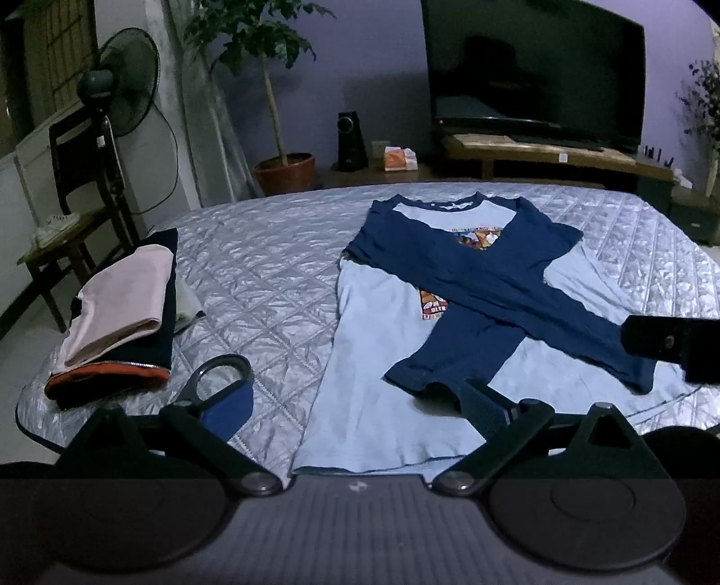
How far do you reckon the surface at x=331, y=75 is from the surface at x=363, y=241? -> They're about 114.0cm apart.
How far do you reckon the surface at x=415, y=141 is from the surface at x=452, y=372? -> They're about 130.2cm apart.
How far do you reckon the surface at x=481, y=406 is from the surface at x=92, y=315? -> They're about 37.4cm apart.
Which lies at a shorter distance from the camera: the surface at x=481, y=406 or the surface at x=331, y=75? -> The surface at x=481, y=406, by the look of it.
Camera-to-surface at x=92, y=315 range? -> About 28.1cm from the camera.
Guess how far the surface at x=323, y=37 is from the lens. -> Somewhere near 105.0cm.
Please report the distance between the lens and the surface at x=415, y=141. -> Somewhere near 129.4cm.
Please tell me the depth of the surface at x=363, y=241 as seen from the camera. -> Roughly 44.2cm.
